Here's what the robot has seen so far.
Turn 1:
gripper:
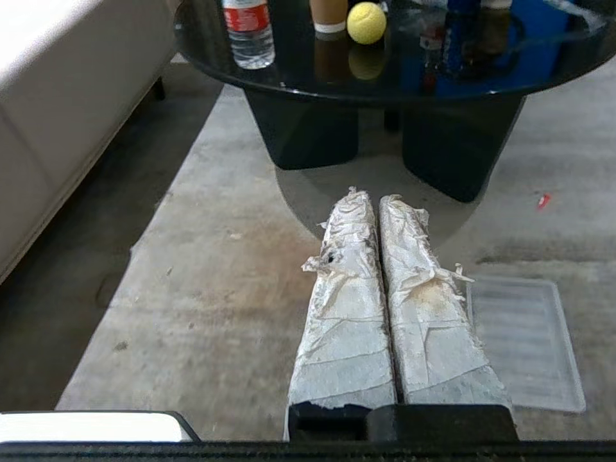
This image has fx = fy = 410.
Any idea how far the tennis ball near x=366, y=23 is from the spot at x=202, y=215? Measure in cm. 63.5 cm
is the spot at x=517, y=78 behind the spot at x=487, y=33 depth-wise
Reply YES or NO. NO
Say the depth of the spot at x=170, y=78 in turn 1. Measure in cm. 168.0 cm
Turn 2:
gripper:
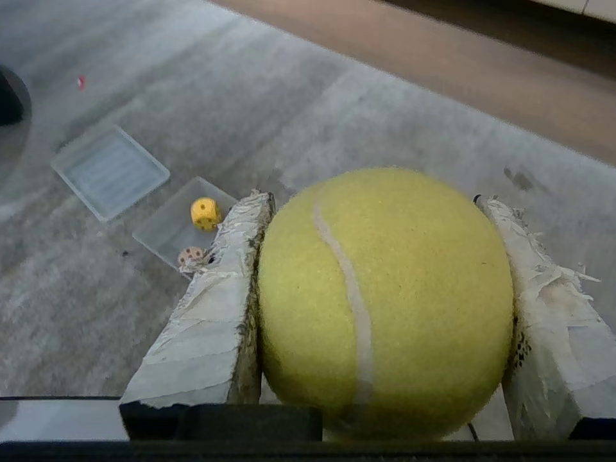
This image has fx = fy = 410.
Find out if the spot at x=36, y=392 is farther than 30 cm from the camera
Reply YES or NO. YES
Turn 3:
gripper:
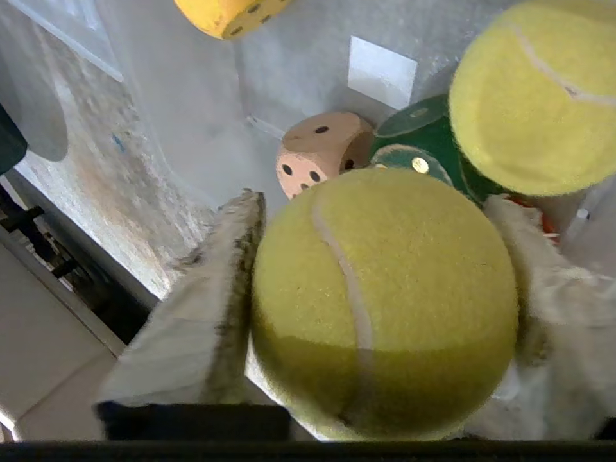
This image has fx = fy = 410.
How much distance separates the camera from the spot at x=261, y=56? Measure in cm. 27.5 cm
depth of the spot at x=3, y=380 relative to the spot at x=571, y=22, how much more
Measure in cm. 94.8 cm
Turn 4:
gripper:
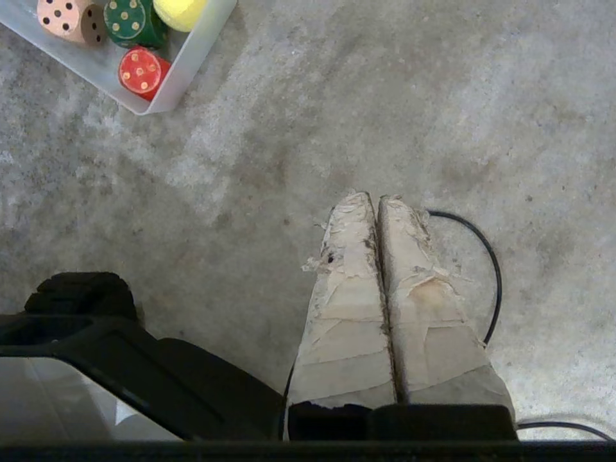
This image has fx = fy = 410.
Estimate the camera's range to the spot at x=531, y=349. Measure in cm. 51.1 cm
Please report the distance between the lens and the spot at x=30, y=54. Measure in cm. 52.8 cm
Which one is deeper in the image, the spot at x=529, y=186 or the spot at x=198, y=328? the spot at x=198, y=328
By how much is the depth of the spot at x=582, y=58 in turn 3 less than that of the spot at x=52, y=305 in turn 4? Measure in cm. 34.6 cm
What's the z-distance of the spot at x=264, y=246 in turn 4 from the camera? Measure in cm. 53.3 cm
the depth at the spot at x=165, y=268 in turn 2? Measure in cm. 85.6 cm
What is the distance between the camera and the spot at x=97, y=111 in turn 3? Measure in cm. 55.1 cm
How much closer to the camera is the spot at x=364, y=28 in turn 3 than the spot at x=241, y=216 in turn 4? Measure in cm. 31.4 cm
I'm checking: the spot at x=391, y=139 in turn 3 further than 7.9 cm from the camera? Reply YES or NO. YES
